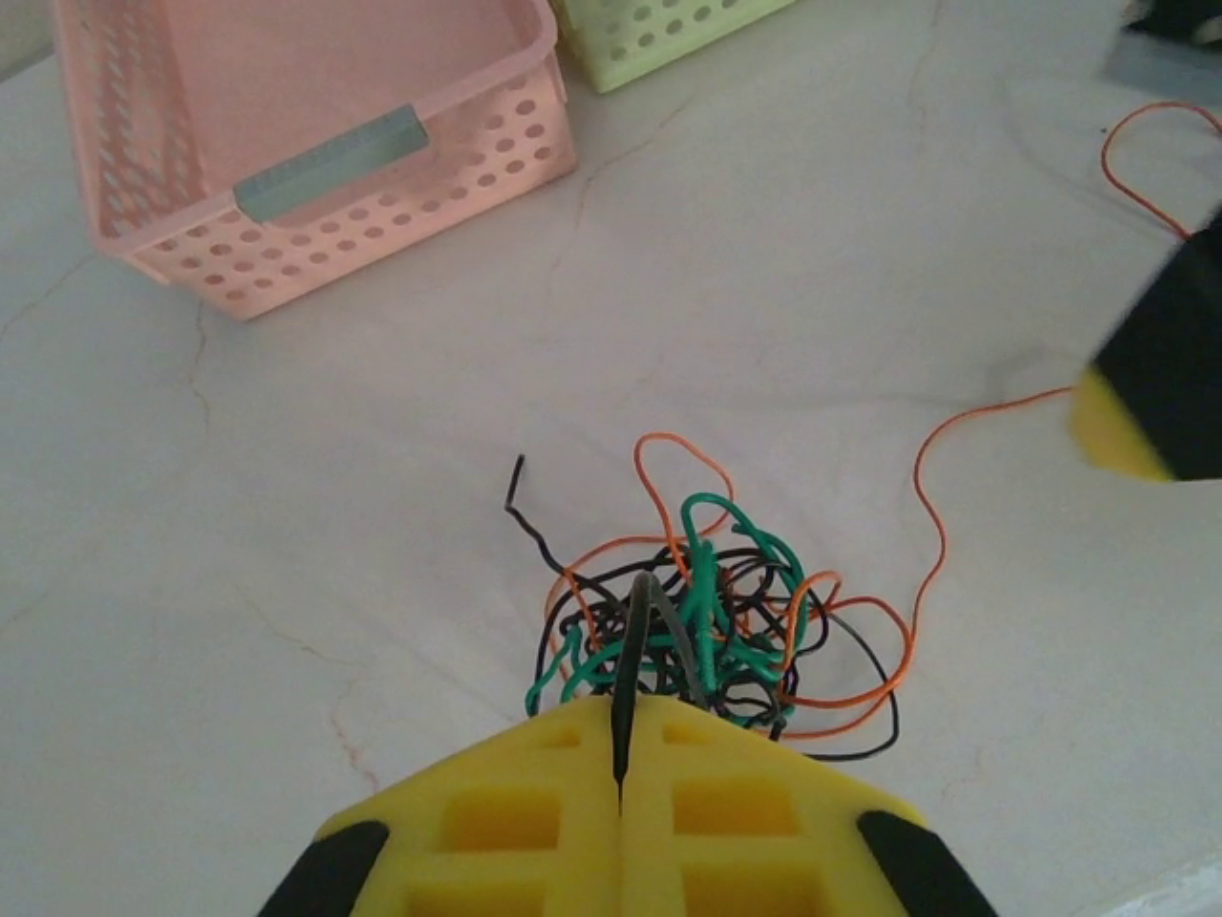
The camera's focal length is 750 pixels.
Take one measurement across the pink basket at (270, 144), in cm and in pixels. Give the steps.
Real span: about 21.4 cm
Opposite edges: (77, 159), (573, 159)
Span in pixels = 573 - 77 = 496 px
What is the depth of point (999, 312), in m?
0.309
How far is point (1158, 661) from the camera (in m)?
0.260
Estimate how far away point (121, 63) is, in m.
0.380
